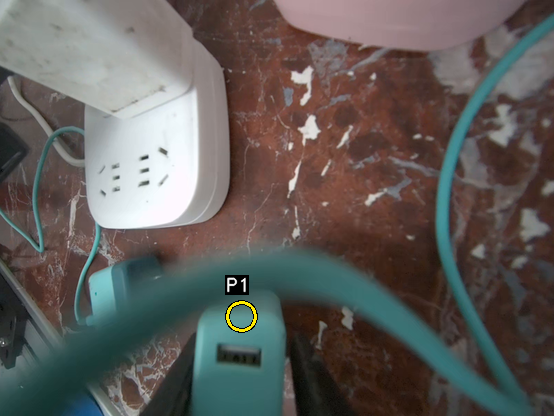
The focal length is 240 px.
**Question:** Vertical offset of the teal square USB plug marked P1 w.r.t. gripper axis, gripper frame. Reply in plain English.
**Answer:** In the wrist camera image, the vertical offset of the teal square USB plug marked P1 from the gripper's pointing line is 3 cm up.

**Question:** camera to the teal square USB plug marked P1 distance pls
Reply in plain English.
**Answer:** The estimated depth of the teal square USB plug marked P1 from the camera is 7 cm.

